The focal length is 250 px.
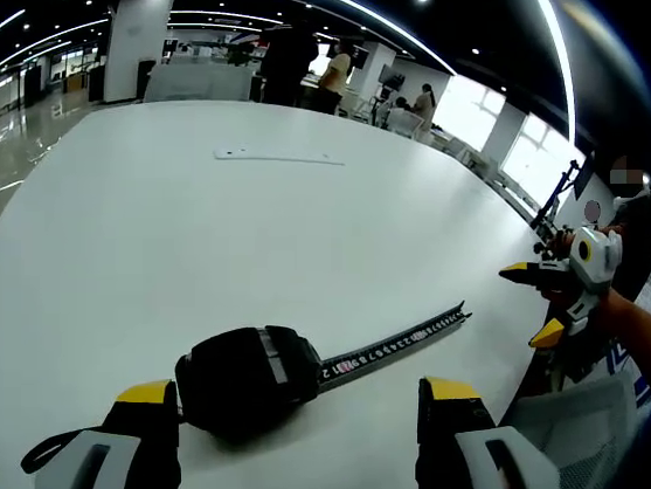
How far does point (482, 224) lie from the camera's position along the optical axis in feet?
2.24

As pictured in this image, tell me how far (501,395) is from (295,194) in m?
0.43

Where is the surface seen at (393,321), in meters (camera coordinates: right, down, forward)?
(0.076, 0.084, 0.258)

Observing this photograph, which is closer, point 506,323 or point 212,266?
point 212,266

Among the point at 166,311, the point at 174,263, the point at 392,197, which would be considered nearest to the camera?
the point at 166,311

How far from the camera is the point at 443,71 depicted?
4.69 metres

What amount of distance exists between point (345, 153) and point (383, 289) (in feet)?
1.55

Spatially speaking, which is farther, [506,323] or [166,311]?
[506,323]

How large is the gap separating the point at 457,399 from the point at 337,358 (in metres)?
0.13

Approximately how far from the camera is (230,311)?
0.20 meters

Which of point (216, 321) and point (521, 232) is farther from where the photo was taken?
point (521, 232)

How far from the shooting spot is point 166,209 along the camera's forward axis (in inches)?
10.53

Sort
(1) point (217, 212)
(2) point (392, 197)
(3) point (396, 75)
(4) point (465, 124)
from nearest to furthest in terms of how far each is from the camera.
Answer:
(1) point (217, 212) → (2) point (392, 197) → (3) point (396, 75) → (4) point (465, 124)

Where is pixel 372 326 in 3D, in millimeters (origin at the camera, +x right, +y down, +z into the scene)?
(49, 84, 243)

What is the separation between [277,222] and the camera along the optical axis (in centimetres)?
31.9

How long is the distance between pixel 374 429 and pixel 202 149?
0.52 metres

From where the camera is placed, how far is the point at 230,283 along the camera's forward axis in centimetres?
22.4

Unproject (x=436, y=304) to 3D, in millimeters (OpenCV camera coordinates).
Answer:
(152, 79, 306)

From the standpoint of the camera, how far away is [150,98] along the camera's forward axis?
70.1cm

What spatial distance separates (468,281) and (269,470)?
406 mm

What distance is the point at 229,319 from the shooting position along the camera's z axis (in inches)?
7.72

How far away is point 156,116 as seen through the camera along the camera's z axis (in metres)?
0.52

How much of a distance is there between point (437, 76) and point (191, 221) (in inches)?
278.46
